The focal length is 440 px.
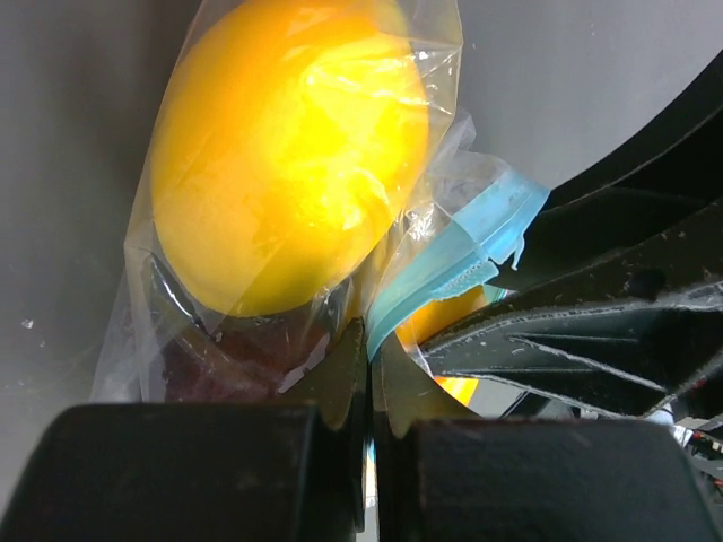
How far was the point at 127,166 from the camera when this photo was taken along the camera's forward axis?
0.412 ft

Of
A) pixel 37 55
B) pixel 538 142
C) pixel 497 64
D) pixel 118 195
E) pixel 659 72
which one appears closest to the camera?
pixel 37 55

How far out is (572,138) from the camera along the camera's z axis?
27.9 centimetres

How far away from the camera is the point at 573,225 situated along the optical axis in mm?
150

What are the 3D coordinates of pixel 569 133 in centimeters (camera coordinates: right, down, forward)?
(12.7, -8.7, 27.6)

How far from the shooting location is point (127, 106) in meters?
0.121

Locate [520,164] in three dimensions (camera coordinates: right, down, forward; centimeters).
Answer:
(8.7, -6.1, 25.0)

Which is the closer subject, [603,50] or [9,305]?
[9,305]

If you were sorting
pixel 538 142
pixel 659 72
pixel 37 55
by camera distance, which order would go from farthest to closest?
pixel 659 72 > pixel 538 142 > pixel 37 55

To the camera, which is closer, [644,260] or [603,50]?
[644,260]

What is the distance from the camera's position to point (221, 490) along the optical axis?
0.031m

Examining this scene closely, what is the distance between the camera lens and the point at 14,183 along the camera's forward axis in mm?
111

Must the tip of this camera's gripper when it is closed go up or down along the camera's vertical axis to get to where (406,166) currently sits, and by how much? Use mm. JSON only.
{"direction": "up", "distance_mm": 47}

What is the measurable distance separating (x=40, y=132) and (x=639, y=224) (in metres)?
0.177

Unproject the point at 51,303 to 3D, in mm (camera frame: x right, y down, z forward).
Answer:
(-89, 9, 123)

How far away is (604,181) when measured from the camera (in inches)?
5.31

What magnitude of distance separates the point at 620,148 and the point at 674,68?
0.302 m

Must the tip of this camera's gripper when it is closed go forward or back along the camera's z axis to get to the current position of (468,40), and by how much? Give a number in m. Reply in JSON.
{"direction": "forward", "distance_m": 0.047}

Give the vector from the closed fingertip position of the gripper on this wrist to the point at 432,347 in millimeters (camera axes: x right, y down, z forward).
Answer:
(21, 7, 1)

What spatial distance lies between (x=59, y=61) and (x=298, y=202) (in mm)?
71

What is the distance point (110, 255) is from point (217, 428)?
0.384ft

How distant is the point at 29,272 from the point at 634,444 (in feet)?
0.463

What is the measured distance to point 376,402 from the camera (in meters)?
0.082

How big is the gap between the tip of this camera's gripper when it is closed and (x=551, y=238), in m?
0.073

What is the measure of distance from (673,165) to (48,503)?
15.1 centimetres

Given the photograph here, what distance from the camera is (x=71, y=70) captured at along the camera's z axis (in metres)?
0.111

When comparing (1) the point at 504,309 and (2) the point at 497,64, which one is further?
(2) the point at 497,64
